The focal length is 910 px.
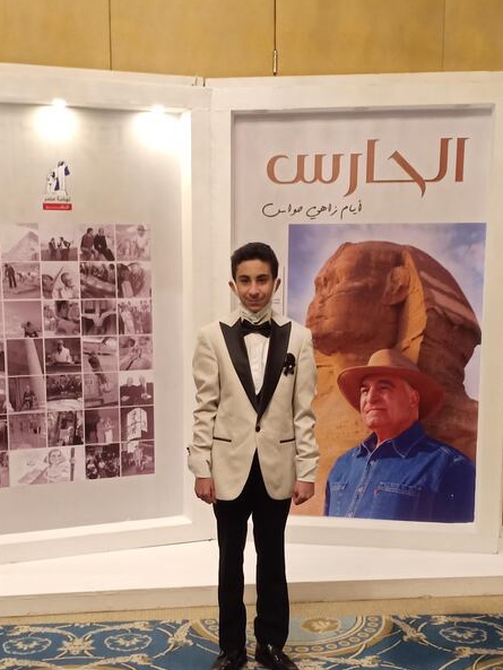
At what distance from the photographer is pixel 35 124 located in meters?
4.43

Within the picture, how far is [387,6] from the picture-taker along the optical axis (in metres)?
5.24

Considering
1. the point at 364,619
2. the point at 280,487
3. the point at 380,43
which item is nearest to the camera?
the point at 280,487

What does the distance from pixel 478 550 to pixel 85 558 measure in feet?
6.46

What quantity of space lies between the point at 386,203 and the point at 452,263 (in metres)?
0.45

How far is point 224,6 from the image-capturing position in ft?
16.7

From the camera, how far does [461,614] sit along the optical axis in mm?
4099

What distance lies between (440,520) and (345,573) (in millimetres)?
635

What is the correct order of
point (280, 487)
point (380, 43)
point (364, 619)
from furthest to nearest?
point (380, 43), point (364, 619), point (280, 487)

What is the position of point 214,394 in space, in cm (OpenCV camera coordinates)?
(-14, 22, 337)

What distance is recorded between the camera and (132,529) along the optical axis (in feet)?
15.0

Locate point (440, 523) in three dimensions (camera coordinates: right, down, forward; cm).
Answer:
(95, 96, 459)

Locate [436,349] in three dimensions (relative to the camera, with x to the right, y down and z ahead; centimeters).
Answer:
(93, 8, 463)

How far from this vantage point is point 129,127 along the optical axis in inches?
181

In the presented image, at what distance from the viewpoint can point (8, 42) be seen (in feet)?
16.1

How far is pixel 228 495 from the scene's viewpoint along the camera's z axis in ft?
10.9

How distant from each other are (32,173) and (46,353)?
0.87 meters

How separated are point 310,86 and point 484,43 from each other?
1.38 meters

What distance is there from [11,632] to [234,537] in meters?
1.18

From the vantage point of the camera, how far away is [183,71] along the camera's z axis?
507 cm

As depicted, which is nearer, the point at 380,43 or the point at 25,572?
the point at 25,572

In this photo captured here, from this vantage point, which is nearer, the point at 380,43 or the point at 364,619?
the point at 364,619
